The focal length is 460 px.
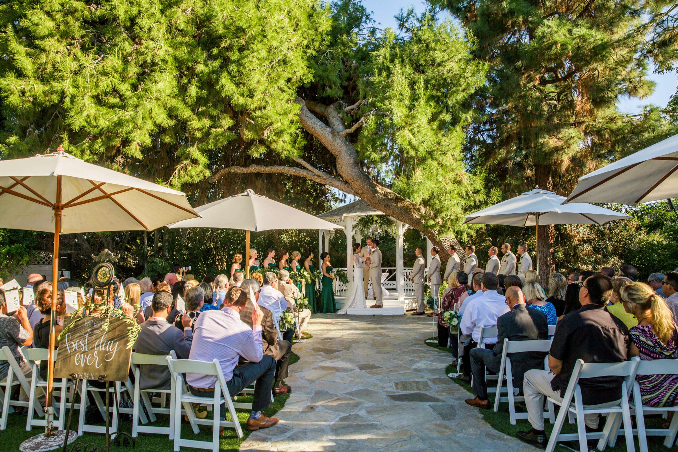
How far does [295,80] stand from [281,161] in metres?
2.91

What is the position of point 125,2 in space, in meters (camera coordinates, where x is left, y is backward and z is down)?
(4.55, -9.80, -4.75)

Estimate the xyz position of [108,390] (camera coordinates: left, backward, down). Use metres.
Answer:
(1.89, -3.79, 1.35)

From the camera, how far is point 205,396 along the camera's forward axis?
4121mm

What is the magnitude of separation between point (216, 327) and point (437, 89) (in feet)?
30.0

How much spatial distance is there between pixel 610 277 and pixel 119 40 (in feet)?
33.8

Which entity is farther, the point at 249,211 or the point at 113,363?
the point at 249,211

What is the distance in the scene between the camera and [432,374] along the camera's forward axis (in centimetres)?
638

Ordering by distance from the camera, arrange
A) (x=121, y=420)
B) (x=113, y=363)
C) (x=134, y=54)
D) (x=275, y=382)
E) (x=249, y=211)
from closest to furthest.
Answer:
(x=113, y=363) < (x=121, y=420) < (x=275, y=382) < (x=249, y=211) < (x=134, y=54)

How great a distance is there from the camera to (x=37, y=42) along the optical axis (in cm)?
927

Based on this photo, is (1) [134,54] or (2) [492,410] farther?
(1) [134,54]

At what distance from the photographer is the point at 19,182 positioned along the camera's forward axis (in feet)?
14.6

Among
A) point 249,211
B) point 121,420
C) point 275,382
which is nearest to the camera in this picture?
point 121,420

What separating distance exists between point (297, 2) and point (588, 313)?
10.6 metres

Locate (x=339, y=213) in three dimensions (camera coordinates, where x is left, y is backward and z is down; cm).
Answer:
(-1, -1408, -38)

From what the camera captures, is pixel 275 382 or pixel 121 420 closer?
pixel 121 420

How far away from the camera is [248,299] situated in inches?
201

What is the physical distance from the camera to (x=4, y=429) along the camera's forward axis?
14.7ft

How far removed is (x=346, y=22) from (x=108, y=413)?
38.4ft

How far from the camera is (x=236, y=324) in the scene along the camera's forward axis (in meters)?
4.28

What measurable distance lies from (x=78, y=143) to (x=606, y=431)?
10.6 m

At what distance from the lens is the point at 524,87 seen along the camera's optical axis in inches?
458

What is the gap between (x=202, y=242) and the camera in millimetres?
16781
